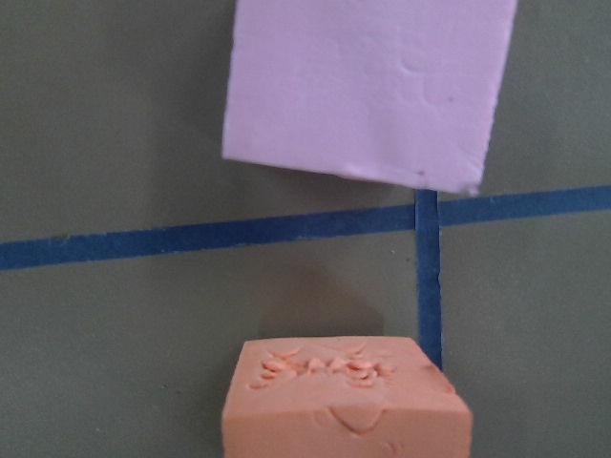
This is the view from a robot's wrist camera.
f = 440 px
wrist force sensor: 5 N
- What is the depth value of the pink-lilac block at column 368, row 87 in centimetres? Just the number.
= 10.3
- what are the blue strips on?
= the blue strips are on a flat grey surface.
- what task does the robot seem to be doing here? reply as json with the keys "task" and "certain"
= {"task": "possibly handling or lining up blocks", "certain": false}
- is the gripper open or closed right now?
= can't tell from this view
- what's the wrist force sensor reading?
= 5 N
